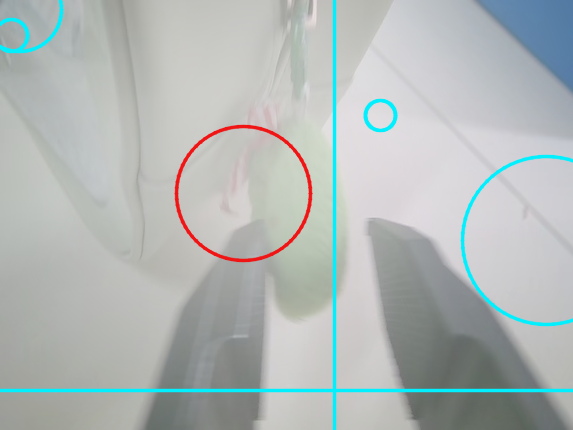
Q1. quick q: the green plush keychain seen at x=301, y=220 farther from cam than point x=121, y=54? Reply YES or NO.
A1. YES

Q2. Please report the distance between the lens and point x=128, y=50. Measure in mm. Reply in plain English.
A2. The camera is separated from point x=128, y=50 by 62 mm.

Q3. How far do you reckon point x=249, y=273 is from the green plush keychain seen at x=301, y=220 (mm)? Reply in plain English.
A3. Between point x=249, y=273 and the green plush keychain seen at x=301, y=220, the distance is 21 mm.

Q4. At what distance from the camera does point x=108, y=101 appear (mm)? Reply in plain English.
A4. From where the picture was taken, point x=108, y=101 is about 72 mm away.

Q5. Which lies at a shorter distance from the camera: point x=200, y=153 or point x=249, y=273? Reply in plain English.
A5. Between point x=200, y=153 and point x=249, y=273, the one more in the foreground is point x=249, y=273.

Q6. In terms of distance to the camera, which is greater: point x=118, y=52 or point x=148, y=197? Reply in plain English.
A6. In this photo, of point x=118, y=52 and point x=148, y=197, the more distant one is point x=148, y=197.

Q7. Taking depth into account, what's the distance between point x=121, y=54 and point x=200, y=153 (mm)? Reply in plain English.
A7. The segment joining point x=121, y=54 and point x=200, y=153 has a length of 40 mm.

